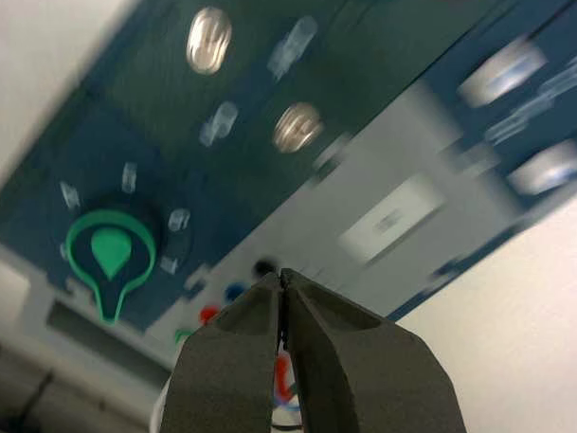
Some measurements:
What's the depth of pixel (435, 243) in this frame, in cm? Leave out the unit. 22.3
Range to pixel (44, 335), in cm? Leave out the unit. 22.6
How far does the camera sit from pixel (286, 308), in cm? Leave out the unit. 12.3
